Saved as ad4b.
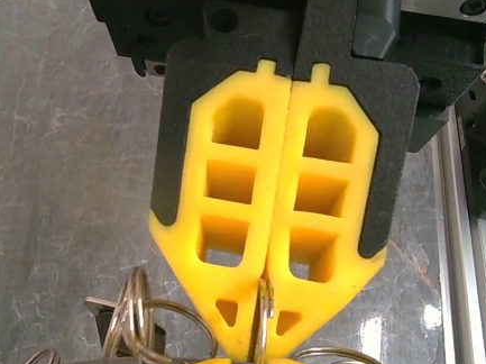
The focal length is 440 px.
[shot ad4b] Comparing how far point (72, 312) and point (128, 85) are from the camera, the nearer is point (72, 312).
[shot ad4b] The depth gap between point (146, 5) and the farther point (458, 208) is 273 millimetres.
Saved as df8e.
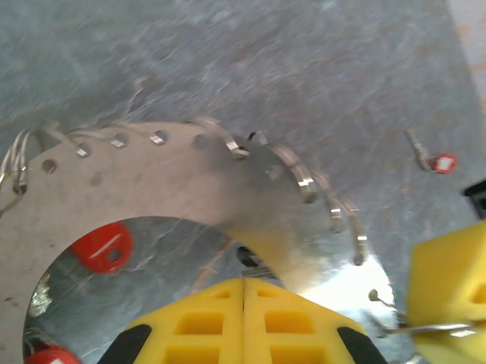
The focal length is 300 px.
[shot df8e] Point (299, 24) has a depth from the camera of 241 millimetres.
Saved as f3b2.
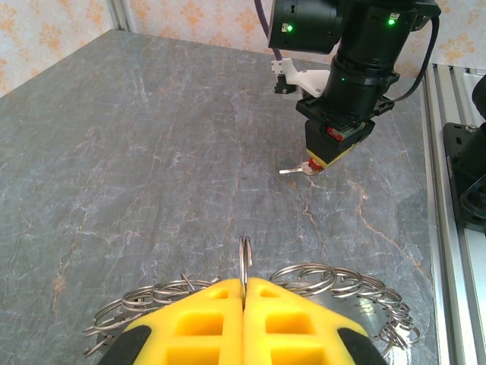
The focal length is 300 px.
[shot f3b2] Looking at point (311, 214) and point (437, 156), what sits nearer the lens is point (311, 214).
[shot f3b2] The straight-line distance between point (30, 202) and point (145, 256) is 177 millimetres.
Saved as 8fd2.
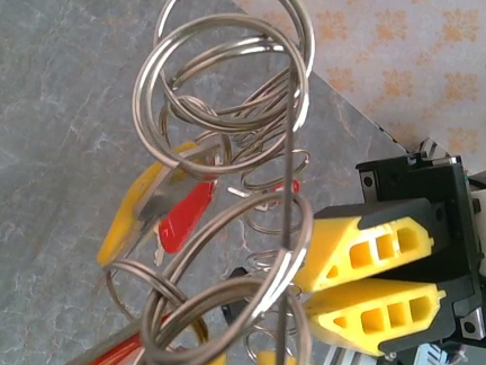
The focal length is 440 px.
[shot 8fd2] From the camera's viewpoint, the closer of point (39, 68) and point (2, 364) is point (2, 364).
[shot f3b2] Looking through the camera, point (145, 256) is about 322 millimetres away.
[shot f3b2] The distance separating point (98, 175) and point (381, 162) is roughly 388 millimetres.
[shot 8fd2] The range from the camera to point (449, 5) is 626 millimetres.
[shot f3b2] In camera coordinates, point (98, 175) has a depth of 401 millimetres.
